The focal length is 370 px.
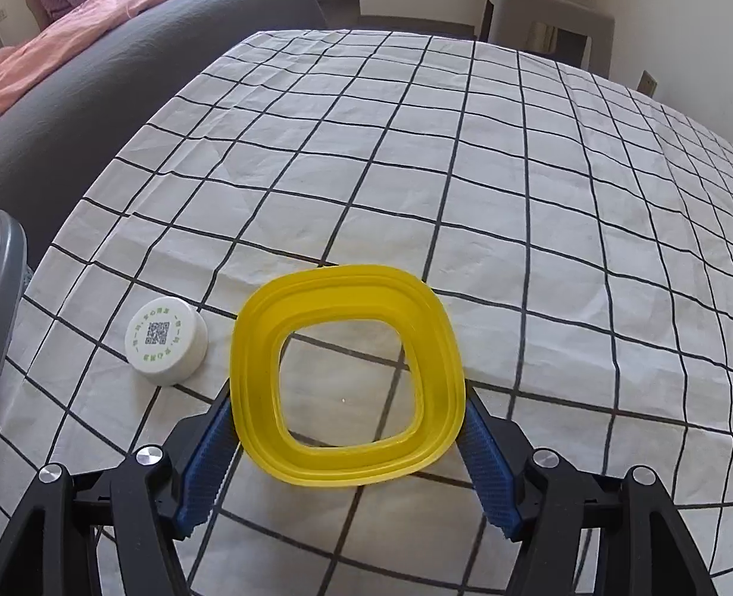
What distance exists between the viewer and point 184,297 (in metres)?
0.160

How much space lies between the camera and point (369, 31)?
13.26 inches

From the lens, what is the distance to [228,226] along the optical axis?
181 millimetres

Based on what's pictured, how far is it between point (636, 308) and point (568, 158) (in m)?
0.118

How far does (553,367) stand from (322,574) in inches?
4.68

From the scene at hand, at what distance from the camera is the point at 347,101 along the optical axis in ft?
0.803

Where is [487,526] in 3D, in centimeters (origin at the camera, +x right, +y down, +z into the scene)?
(4.5, 8.2, 10.8)

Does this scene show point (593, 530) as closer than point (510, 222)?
Yes

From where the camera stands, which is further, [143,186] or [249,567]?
[143,186]

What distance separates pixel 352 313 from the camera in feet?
0.414

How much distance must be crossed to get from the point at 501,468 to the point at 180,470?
2.96 inches

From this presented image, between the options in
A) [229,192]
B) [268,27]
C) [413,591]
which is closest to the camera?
[413,591]

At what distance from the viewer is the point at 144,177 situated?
0.204 metres

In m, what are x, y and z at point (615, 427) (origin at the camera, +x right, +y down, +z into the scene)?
(0.104, 0.054, 0.119)

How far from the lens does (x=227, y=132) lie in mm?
226

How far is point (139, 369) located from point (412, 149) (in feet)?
0.628

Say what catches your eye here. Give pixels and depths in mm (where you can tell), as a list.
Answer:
- checked tablecloth (556, 226): 177 mm
- white round cap (166, 340): 136 mm
- yellow plastic ring (348, 381)

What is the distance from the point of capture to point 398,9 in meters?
1.382
